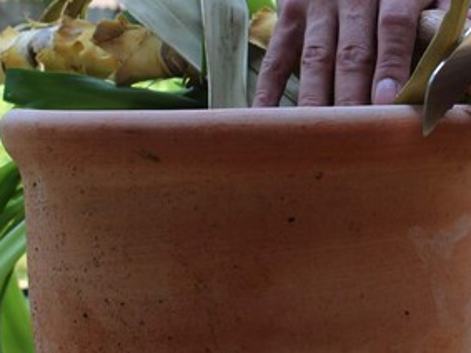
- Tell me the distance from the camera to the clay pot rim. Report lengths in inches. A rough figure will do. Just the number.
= 41
